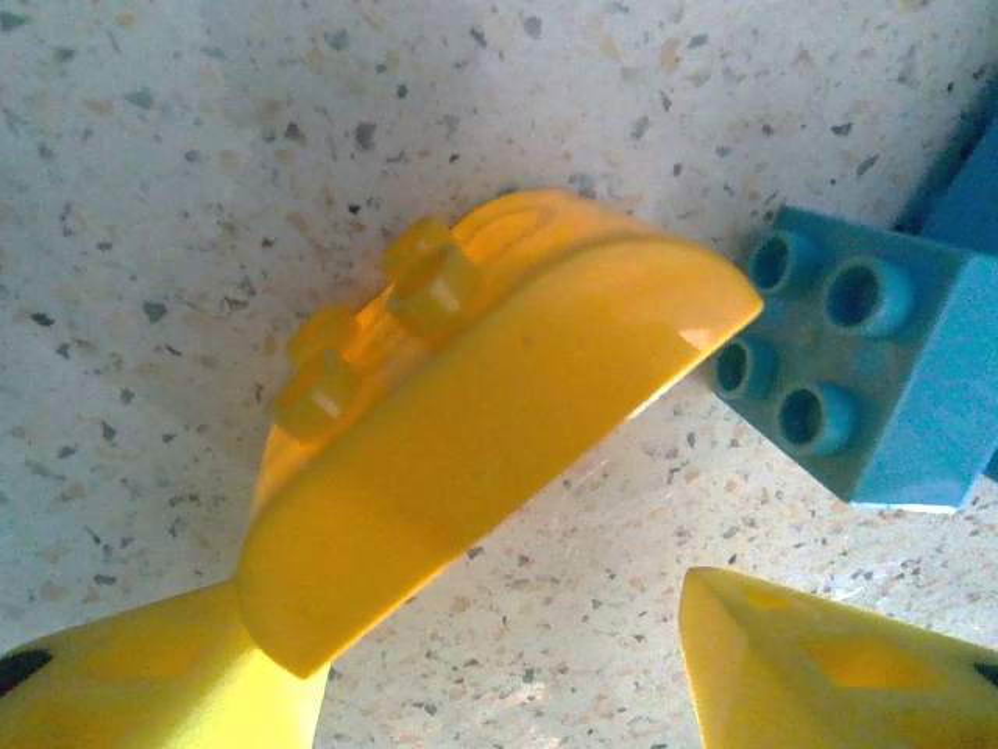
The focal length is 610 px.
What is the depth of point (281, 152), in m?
0.073
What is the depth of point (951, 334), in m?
0.068
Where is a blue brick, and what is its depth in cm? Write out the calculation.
Pixel: (864, 370)
Edge pixels: (835, 493), (894, 233)
Size in pixels = sqrt((894 - 835)^2 + (493 - 233)^2) = 267 px
Real size ≈ 3.2 cm
Depth = focal length * real size / size in pixels = 610 * 3.2 / 267 = 7.3 cm
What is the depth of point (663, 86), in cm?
7.9
